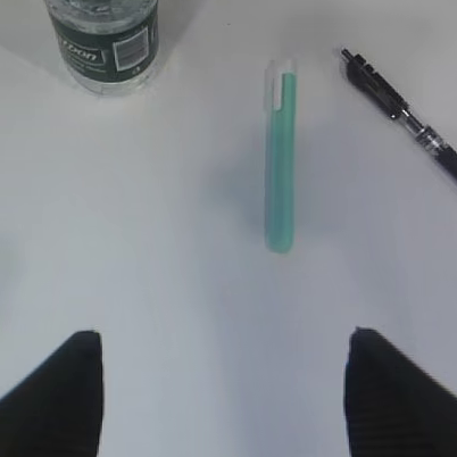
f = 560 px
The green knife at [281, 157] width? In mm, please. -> 19
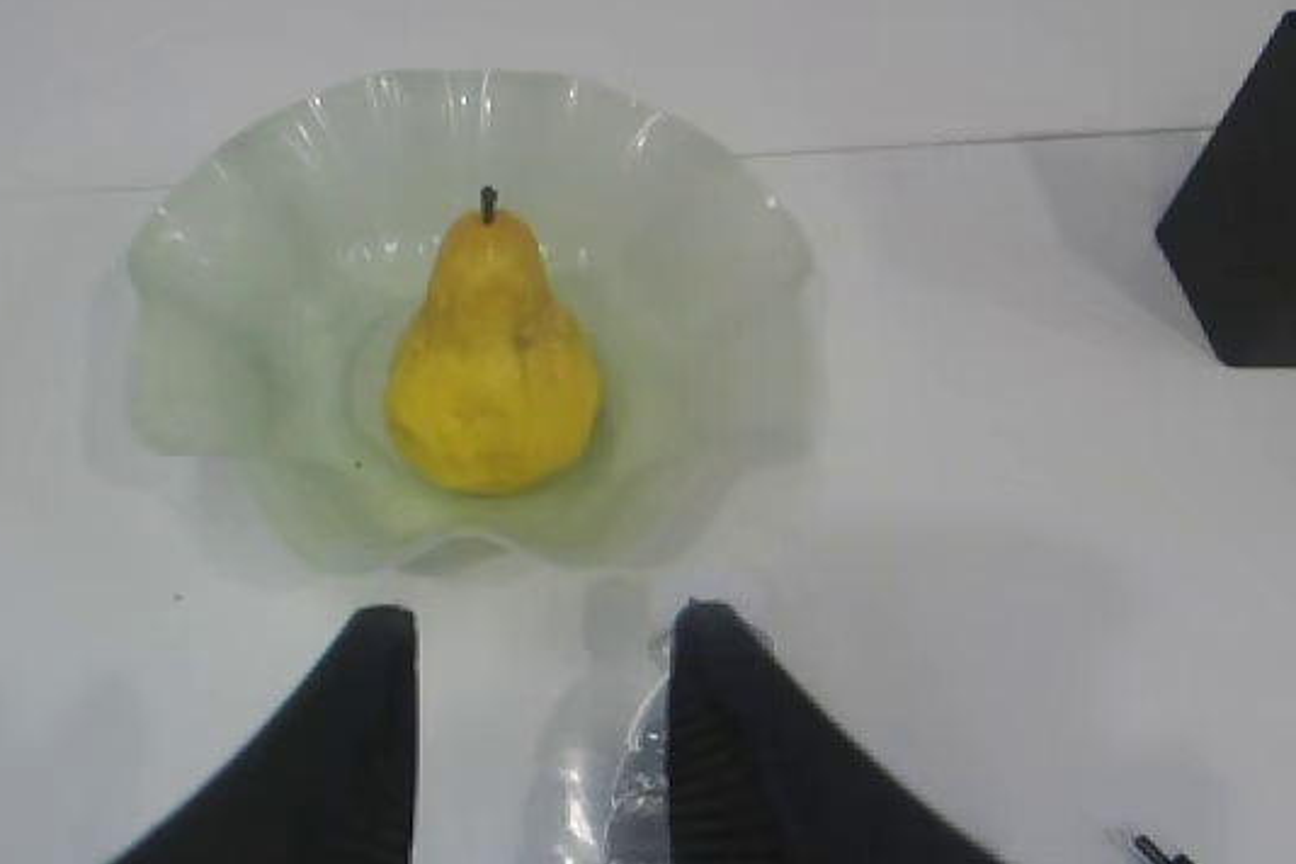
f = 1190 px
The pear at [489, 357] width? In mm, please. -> 62
